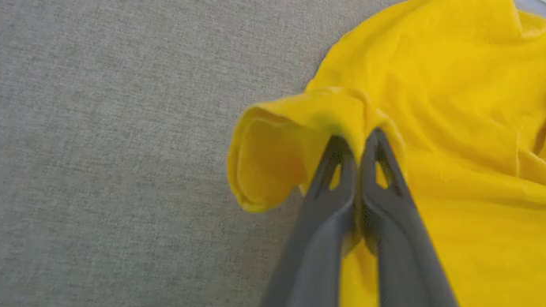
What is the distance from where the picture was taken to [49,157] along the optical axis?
166 millimetres

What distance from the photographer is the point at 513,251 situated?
0.20 meters

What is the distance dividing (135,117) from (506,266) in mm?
203

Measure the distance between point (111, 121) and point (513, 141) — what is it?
21.9cm

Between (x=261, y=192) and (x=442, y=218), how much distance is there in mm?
115

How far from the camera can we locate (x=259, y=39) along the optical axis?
0.22 meters

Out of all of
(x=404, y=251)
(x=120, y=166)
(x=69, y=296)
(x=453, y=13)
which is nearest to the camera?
(x=404, y=251)

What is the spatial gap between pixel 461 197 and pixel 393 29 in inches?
4.37

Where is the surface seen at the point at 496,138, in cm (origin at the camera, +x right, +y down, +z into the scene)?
(13.7, -0.9, 21.7)

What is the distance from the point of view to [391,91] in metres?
0.22

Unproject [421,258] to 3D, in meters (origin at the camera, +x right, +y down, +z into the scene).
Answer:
(0.025, 0.018, 0.065)

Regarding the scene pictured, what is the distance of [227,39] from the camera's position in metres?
0.21

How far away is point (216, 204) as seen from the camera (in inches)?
6.92

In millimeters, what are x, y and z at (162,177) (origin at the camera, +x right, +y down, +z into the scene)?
(-46, 9, 174)

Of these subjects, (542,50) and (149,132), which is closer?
(149,132)

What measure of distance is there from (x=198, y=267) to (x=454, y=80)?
0.20 meters

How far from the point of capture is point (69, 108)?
0.17m

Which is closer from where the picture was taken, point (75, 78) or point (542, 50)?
point (75, 78)

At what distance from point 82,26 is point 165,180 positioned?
0.282 ft

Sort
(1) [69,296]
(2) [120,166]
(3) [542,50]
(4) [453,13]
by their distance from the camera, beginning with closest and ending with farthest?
(1) [69,296] → (2) [120,166] → (4) [453,13] → (3) [542,50]

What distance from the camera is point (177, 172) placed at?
17.7cm

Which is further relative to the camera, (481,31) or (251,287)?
(481,31)

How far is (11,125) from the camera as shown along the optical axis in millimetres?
167
